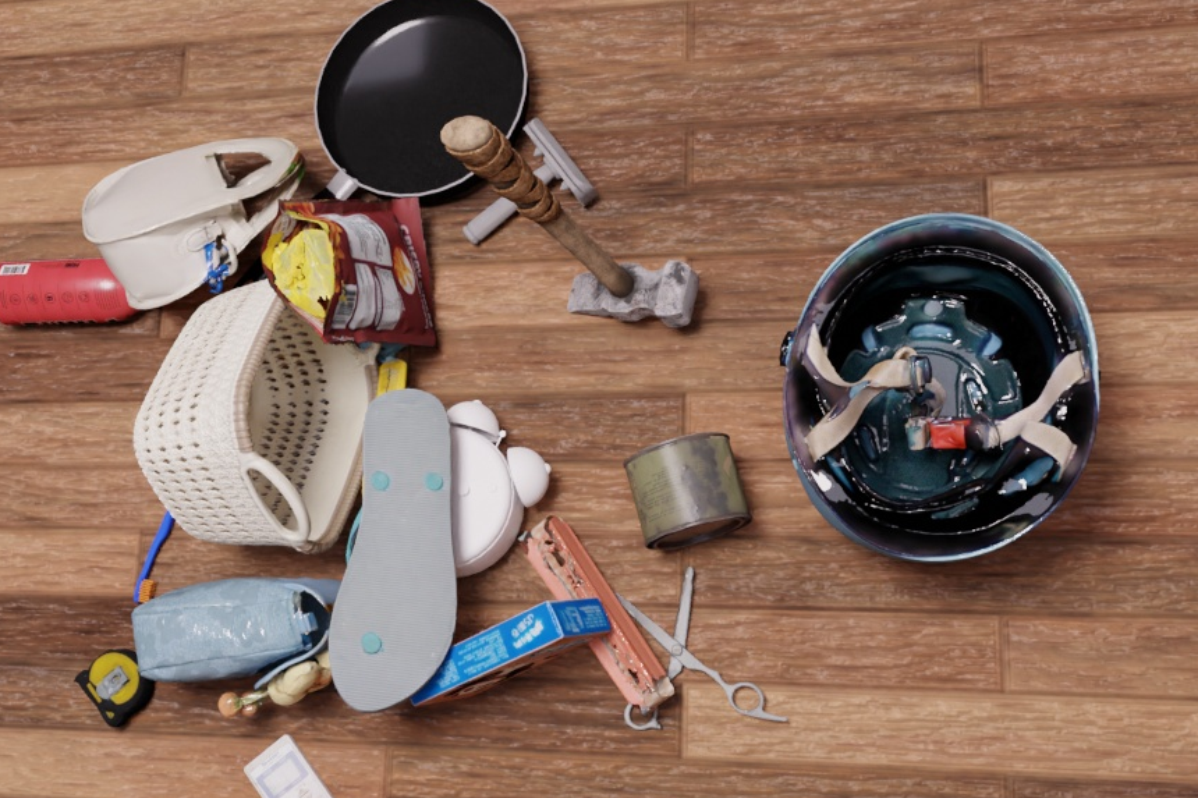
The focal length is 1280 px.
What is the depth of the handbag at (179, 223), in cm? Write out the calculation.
Edges: (83, 233), (303, 173)
Real size across the line of sight ≈ 20.4 cm
Apparent size = √((303 - 83)² + (233 - 173)²) = 228 px
Distance from the camera = focal length · real size / apparent size = 1280 · 20.4 / 228 = 114.5 cm
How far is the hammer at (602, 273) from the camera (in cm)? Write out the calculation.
Edges: (440, 138), (692, 318)
Real size across the line of sight ≈ 24.3 cm
Apparent size = √((692 - 440)² + (318 - 138)²) = 310 px
Distance from the camera = focal length · real size / apparent size = 1280 · 24.3 / 310 = 100.3 cm
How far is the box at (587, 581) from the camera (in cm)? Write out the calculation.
Edges: (537, 525), (659, 705)
Real size across the line of sight ≈ 18.1 cm
Apparent size = √((659 - 537)² + (705 - 525)²) = 217 px
Distance from the camera = focal length · real size / apparent size = 1280 · 18.1 / 217 = 106.8 cm
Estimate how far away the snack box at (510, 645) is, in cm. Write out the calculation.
Edges: (410, 699), (604, 612)
Real size across the line of sight ≈ 17.2 cm
Apparent size = √((604 - 410)² + (699 - 612)²) = 213 px
Distance from the camera = focal length · real size / apparent size = 1280 · 17.2 / 213 = 103.4 cm
